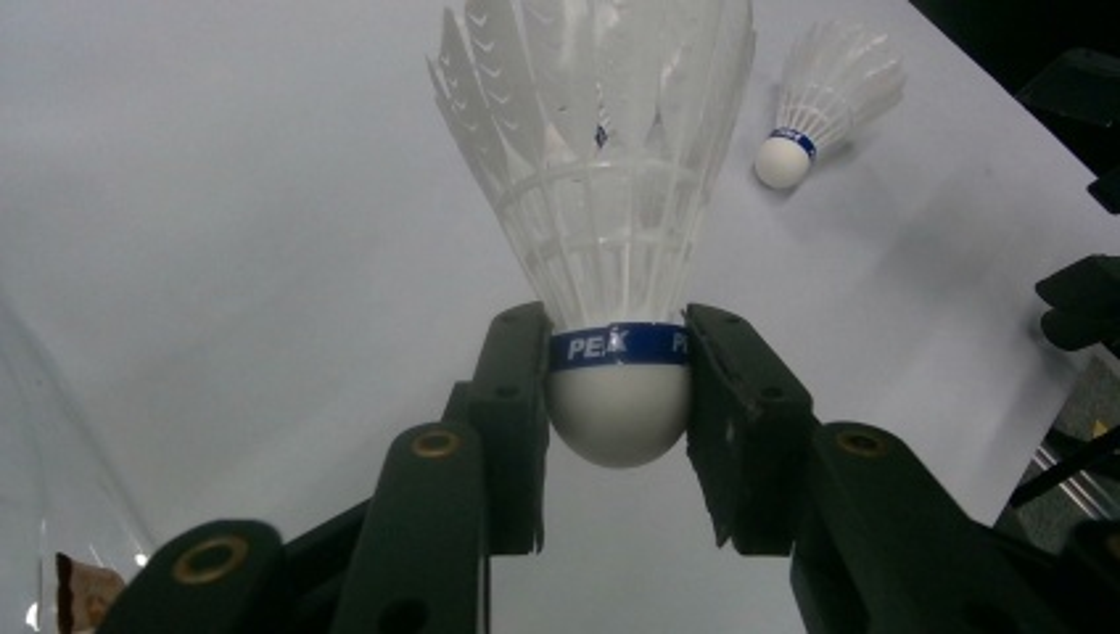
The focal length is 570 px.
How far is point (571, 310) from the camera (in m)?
0.082
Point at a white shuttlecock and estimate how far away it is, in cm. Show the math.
Pixel: (841, 72)
Endpoints: (786, 61), (846, 135)
Size in pixels = √((846 - 786)² + (135 - 61)²) = 95 px
Real size ≈ 5.0 cm
Depth = focal length · real size / size in pixels = 570 · 5.0 / 95 = 30.0 cm
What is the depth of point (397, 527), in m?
0.057
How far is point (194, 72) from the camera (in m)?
0.231
